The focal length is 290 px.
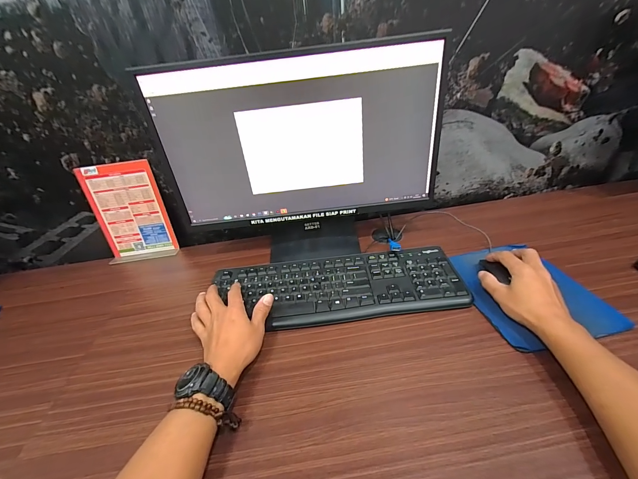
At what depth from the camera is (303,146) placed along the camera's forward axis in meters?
0.535

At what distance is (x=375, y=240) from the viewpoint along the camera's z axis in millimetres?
620

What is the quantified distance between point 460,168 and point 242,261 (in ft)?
1.843

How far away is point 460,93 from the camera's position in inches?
24.09

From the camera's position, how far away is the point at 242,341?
38.2 centimetres

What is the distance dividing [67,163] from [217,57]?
38.3 centimetres

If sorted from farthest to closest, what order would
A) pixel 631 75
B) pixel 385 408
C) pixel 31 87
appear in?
pixel 631 75 → pixel 31 87 → pixel 385 408

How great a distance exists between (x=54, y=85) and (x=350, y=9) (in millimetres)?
550

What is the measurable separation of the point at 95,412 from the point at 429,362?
44.4 centimetres

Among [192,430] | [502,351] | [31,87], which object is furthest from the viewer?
[31,87]

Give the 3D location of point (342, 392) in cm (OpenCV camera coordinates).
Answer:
(2.9, 18.9, 35.4)

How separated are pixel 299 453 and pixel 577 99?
0.871 meters

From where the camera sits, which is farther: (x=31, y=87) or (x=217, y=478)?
(x=31, y=87)

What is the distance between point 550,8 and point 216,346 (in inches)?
32.82

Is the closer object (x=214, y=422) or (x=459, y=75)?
(x=214, y=422)

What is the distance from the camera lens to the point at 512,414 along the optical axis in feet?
1.040

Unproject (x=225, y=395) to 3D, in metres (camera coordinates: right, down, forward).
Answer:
(-0.108, 0.181, 0.332)

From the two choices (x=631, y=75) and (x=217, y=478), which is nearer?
(x=217, y=478)

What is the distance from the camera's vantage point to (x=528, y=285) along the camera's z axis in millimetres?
390

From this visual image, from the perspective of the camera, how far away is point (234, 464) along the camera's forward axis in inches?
11.98

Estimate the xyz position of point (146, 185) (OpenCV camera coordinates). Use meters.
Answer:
(-0.374, -0.116, 0.627)

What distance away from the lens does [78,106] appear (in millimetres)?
547

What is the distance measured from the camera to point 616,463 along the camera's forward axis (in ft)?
0.877
